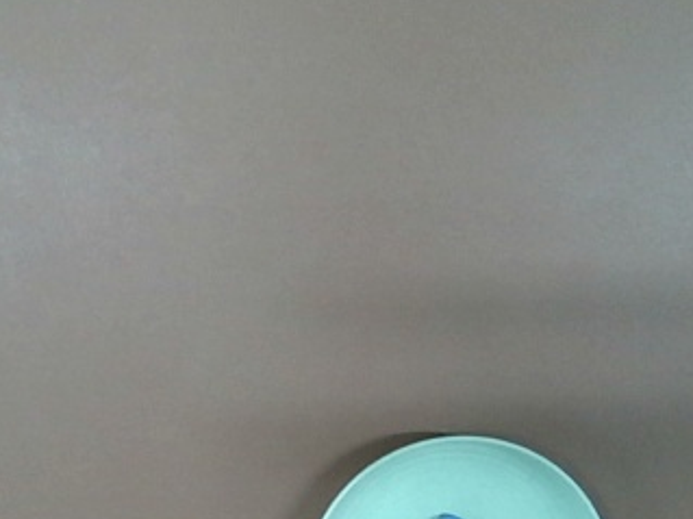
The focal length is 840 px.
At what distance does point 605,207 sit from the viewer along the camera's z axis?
1.894 feet

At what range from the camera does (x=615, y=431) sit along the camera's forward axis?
582 mm

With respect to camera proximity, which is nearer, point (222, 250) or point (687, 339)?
point (222, 250)

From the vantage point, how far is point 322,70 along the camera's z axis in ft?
1.81

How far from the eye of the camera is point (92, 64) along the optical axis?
0.53m

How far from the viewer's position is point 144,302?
542mm

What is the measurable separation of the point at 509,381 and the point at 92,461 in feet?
0.93

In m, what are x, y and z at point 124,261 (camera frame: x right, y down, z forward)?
(-0.145, 0.001, 0.540)

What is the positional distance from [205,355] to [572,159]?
0.27 meters

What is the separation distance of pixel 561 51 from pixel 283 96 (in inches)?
7.08

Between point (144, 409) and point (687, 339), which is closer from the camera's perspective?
point (144, 409)

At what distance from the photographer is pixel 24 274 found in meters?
0.53

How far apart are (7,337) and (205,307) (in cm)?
13.3

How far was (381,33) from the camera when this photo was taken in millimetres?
556

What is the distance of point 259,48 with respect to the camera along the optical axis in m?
0.55

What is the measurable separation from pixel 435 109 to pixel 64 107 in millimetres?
239

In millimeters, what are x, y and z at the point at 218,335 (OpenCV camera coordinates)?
(-85, 50, 549)

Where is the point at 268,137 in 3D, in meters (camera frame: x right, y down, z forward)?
(-0.052, -0.078, 0.549)

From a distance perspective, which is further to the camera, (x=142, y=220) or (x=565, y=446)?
(x=565, y=446)

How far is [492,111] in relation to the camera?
1.859ft

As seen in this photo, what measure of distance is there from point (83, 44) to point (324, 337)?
0.805ft
